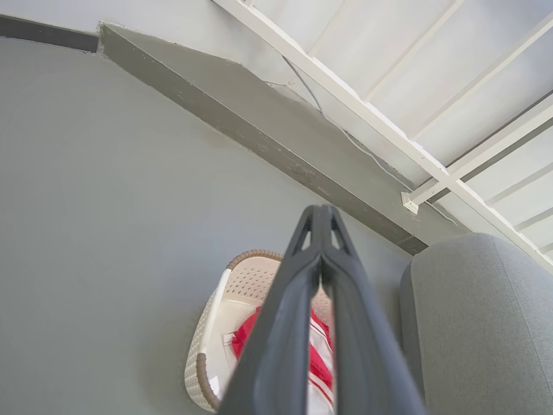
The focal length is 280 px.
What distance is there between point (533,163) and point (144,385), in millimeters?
Just about 1287 millimeters.

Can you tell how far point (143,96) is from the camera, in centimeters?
I'd estimate 69.9 centimeters.

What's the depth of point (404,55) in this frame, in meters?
Point (404,55) sits about 0.654 meters away.

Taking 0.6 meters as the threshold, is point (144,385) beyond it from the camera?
no

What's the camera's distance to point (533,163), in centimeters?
90.3 centimeters.

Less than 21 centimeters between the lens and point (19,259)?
no

